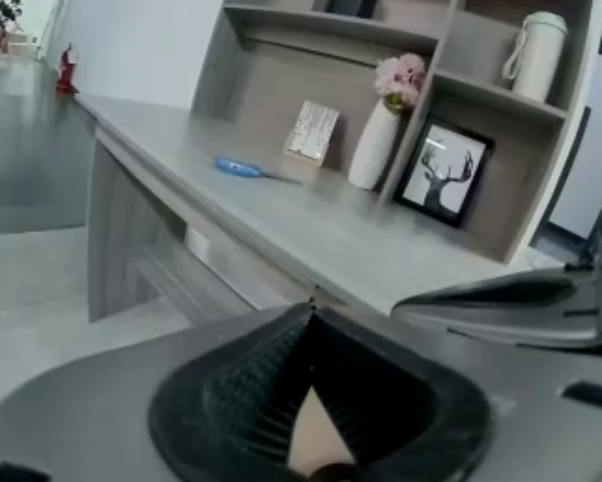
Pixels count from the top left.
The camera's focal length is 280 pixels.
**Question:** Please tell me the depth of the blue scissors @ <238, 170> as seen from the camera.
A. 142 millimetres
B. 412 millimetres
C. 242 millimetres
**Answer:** B

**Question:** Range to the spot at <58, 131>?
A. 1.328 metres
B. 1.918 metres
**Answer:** A

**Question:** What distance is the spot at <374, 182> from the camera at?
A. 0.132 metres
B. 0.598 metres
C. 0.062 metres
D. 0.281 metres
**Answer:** B

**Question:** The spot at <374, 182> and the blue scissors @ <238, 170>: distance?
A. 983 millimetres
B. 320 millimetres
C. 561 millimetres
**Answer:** B

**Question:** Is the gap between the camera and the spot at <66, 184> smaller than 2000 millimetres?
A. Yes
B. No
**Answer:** A

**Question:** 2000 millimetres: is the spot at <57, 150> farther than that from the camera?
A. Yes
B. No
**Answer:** B

